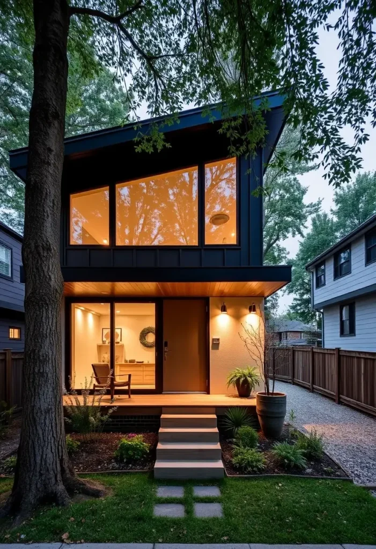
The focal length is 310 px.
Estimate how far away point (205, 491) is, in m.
3.71
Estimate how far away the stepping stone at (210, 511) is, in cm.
330.9
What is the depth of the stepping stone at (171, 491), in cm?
370.9
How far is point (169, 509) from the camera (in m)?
3.32
